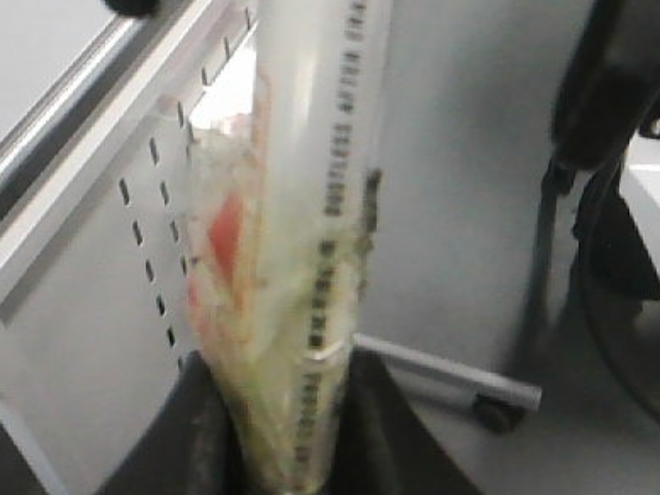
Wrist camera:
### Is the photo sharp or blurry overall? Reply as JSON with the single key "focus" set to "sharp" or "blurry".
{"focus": "blurry"}

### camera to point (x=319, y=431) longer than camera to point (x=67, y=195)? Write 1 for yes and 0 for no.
0

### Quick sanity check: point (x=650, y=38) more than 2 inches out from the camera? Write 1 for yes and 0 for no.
1

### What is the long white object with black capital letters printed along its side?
It looks like a white marker or pen.

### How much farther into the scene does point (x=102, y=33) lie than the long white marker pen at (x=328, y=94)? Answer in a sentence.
In this image, point (x=102, y=33) is behind the long white marker pen at (x=328, y=94) by roughly 14.8 inches.

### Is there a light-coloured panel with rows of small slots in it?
Yes, on the left side.

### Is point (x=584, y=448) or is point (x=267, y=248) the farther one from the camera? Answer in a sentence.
In terms of distance to the camera, between point (x=584, y=448) and point (x=267, y=248) the larger belongs to point (x=584, y=448).

